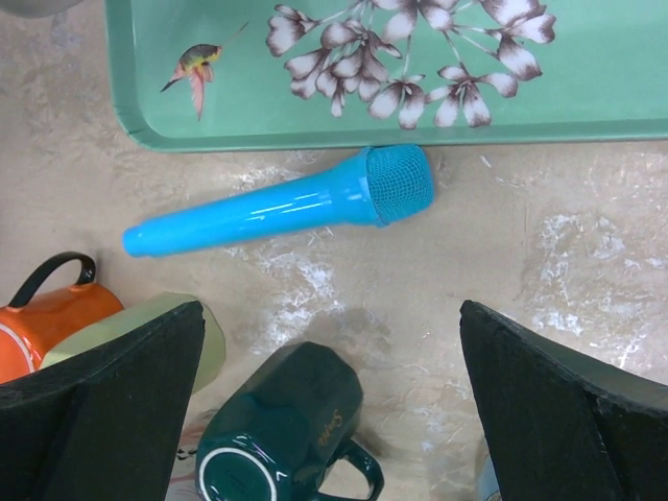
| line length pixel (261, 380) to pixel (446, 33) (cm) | 24.1 |
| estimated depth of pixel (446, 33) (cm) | 27.5 |
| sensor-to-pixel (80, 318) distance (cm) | 35.2 |
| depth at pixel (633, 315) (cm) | 26.9 |
